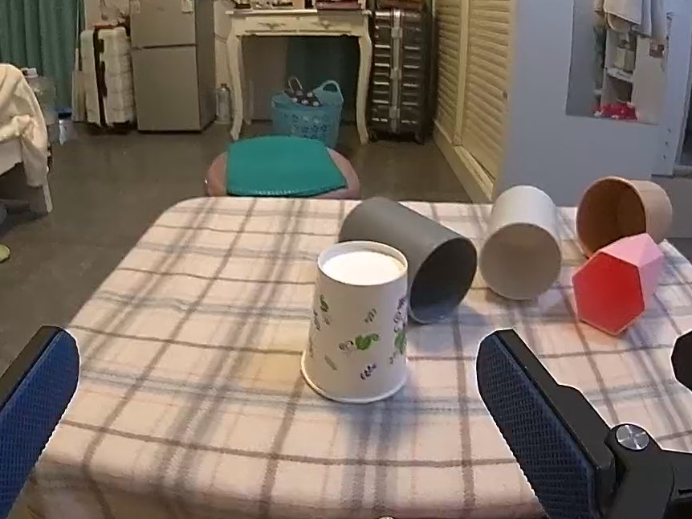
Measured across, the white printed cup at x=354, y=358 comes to 0.06 meters.
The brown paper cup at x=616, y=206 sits 0.42 meters from the camera.
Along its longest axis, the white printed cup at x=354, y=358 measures 0.10 meters.
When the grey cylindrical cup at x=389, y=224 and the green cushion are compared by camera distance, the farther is the green cushion.
